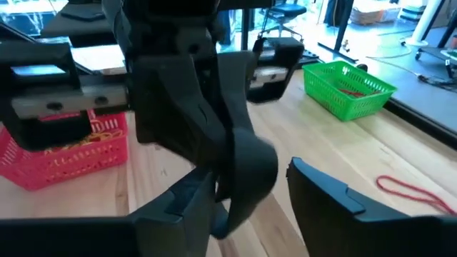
The distance from the gripper fingertips to the red basket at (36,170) is what? Answer in cm. Just the number.
30.5
